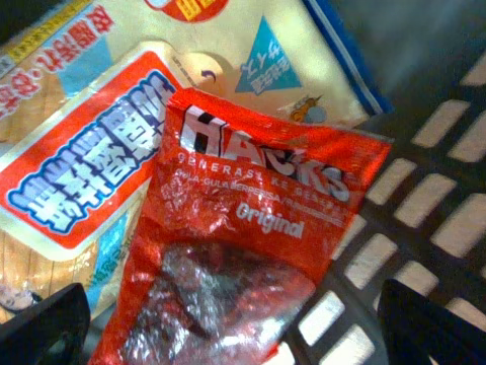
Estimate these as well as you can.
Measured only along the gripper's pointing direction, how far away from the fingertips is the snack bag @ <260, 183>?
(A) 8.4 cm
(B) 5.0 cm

(B)

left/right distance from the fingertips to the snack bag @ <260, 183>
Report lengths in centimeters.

1.1 cm right

